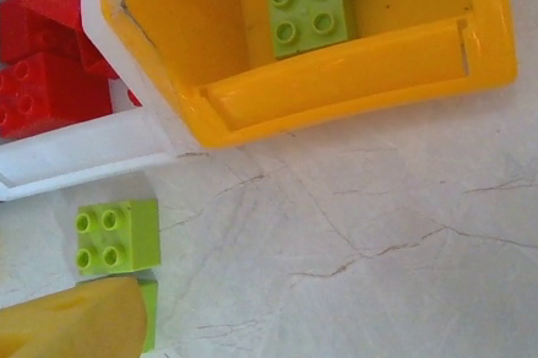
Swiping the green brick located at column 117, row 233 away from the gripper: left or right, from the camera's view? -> left
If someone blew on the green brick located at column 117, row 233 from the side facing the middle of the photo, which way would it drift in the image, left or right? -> left
